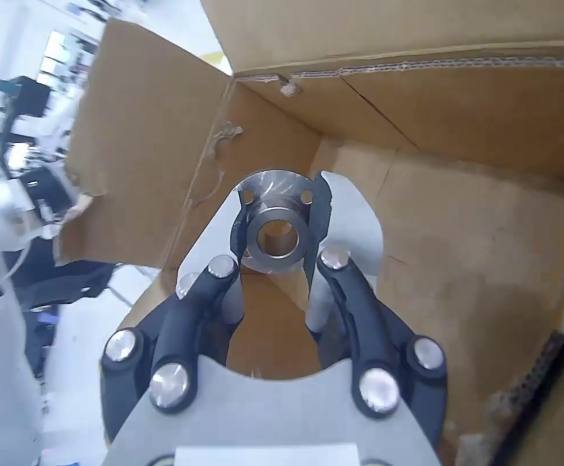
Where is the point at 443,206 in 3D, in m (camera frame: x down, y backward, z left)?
(-0.024, -0.248, -0.147)

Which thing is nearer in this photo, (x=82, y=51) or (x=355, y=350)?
(x=355, y=350)

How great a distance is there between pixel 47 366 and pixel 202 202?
5766 millimetres

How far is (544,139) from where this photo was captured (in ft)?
0.473

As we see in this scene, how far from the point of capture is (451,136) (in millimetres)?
195

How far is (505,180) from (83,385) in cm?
425.1

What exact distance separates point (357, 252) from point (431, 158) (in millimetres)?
216

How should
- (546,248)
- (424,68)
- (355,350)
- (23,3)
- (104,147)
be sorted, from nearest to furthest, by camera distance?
1. (355,350)
2. (424,68)
3. (546,248)
4. (104,147)
5. (23,3)

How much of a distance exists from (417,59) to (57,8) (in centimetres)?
724.6

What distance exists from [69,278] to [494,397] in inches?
75.02

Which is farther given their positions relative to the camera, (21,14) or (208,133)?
(21,14)

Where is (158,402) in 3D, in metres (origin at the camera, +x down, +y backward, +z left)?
(0.033, -0.057, 0.024)

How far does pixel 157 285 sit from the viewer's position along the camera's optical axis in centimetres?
29.9

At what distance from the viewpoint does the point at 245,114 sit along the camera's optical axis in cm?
28.9

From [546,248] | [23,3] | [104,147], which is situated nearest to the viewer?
[546,248]

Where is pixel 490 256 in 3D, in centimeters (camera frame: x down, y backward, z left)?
(2.0, -21.7, -16.6)

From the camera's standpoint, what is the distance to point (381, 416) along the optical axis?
0.056 meters

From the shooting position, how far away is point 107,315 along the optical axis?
10.142ft

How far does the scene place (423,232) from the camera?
259mm

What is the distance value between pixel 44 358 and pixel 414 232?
19.379 ft

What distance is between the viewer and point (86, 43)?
4.721m

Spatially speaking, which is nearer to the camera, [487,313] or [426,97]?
[426,97]

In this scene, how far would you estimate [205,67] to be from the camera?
9.87 inches
